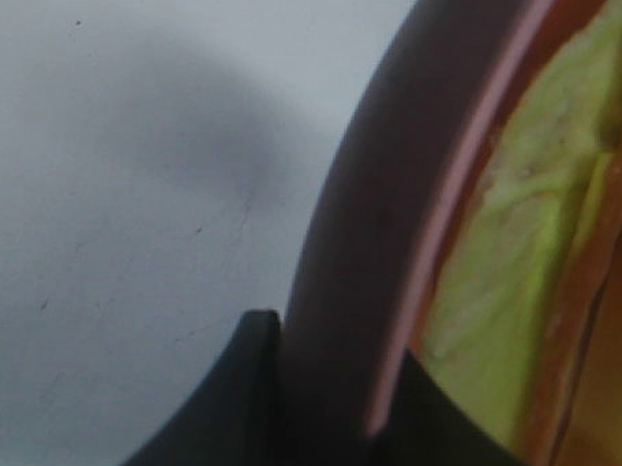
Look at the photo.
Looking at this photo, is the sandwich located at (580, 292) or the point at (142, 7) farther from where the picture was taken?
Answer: point at (142, 7)
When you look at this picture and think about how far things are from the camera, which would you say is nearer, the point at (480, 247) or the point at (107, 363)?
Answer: point at (480, 247)
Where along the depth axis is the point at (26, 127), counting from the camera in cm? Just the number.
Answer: 27.0
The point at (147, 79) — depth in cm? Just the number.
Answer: 30.1
